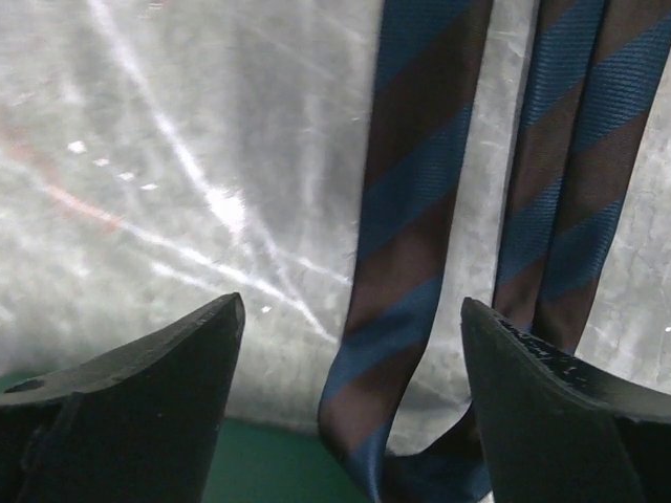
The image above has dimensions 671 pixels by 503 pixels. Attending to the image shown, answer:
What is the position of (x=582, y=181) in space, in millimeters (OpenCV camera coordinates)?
(84, -24, 148)

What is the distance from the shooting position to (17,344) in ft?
0.763

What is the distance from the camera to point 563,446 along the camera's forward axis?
6.8cm

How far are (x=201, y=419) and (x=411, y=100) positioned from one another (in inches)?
4.48

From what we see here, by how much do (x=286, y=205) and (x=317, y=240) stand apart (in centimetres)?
1.8

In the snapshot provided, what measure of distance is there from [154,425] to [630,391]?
0.287 feet

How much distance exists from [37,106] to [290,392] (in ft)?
0.512

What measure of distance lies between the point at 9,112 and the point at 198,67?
0.077 m

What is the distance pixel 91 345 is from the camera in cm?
22.5

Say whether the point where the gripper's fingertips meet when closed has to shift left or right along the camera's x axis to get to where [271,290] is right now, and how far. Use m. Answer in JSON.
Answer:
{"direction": "left", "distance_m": 0.032}

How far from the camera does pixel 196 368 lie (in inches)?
4.36

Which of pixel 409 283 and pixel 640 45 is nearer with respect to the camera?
pixel 640 45

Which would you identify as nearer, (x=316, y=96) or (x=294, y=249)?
(x=316, y=96)

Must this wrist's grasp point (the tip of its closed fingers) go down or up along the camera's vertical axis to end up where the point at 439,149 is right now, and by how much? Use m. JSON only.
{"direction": "up", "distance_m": 0.053}

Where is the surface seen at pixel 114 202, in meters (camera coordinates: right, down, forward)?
(-0.087, -0.019, 0.186)

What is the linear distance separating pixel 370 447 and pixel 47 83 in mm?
181

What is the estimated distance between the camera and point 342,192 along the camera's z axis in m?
0.168

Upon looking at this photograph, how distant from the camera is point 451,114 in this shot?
0.482 ft

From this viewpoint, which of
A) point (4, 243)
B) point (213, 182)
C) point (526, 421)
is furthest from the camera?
point (4, 243)

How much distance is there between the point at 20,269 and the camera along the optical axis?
210 mm

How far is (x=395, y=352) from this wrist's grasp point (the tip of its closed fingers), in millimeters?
51

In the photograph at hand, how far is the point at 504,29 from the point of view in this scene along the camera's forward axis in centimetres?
13.5

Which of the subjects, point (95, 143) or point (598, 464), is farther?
point (95, 143)

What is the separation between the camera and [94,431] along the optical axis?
0.072m

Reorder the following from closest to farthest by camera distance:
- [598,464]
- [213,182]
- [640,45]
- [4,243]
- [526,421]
1. [598,464]
2. [526,421]
3. [640,45]
4. [213,182]
5. [4,243]

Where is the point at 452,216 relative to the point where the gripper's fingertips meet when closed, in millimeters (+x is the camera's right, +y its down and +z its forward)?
(38, -31, 16)

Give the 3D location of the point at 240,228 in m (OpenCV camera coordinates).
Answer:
(-0.037, -0.009, 0.183)
